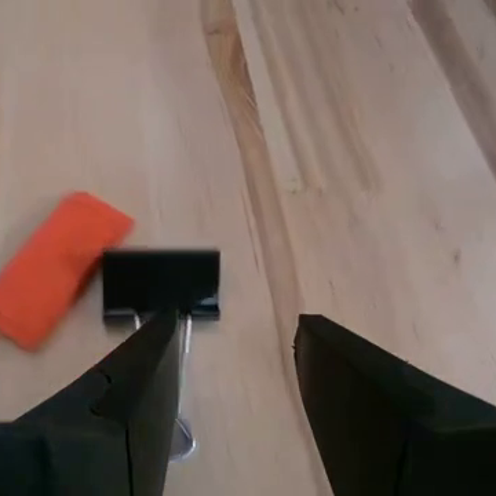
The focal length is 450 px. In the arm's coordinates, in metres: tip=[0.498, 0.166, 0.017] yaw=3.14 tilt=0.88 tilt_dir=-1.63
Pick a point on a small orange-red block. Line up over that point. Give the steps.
Small orange-red block: pixel (51, 288)
Spot straight below the gripper: (235, 345)
Gap right in the image ≈ -0.050 m
Gap up in the image ≈ 0.013 m
Image right, in the arm's axes = (cos(yaw), sin(yaw)) = (cos(3.14), sin(3.14)) = (-1.000, 0.002)
Image up, in the arm's axes = (-sin(yaw), cos(yaw)) = (-0.002, -1.000)
Move = gap right × image right + gap up × image up = -0.050 × (-1.000, 0.002) + 0.013 × (-0.002, -1.000) = (0.050, -0.013) m
Target = tip + move = (0.498, 0.166) + (0.050, -0.013) = (0.548, 0.153) m
Length of the move = √(0.050² + (-0.013)²) = 0.052 m
Lined up already (within 0.02 m)? 0.052 ≥ 0.02, so no
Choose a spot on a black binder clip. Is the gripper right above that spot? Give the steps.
Black binder clip: pixel (161, 281)
Spot straight below the gripper: (235, 345)
Gap right in the image ≈ -0.020 m
Gap up in the image ≈ 0.015 m
Image right, in the arm's axes = (cos(yaw), sin(yaw)) = (cos(3.14), sin(3.14)) = (-1.000, 0.002)
Image up, in the arm's axes = (-sin(yaw), cos(yaw)) = (-0.002, -1.000)
Move = gap right × image right + gap up × image up = -0.020 × (-1.000, 0.002) + 0.015 × (-0.002, -1.000) = (0.020, -0.015) m
Target = tip + move = (0.498, 0.166) + (0.020, -0.015) = (0.518, 0.151) m
Length of the move = √(0.020² + (-0.015)²) = 0.025 m
Lined up (within 0.02 m)? 0.025 ≥ 0.02, so no
